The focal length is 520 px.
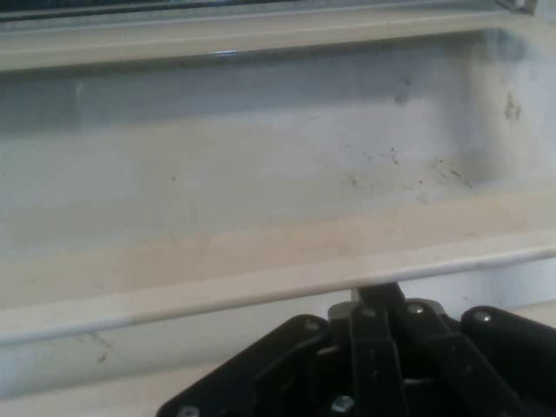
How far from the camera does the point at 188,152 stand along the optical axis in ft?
1.120

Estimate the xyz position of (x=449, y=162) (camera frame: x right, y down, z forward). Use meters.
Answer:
(0.114, -0.031, 0.352)

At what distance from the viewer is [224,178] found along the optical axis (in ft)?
1.092

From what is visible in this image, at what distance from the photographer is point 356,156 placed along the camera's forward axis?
349 mm

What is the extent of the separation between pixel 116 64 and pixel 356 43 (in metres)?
0.178

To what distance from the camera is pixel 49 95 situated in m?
0.355

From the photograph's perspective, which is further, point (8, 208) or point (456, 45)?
point (456, 45)

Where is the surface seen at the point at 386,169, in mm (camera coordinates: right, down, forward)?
(71, -25, 345)

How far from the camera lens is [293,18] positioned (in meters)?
0.381

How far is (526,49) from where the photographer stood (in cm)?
41.2

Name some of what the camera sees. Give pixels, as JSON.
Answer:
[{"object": "handle", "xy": [261, 290]}]

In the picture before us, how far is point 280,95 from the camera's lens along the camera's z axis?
37.1 cm

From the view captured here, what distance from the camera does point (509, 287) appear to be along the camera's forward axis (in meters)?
0.310

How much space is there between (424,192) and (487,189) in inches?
1.64

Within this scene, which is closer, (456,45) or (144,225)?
(144,225)

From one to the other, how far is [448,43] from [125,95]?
24.7 centimetres

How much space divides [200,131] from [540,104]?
9.66 inches
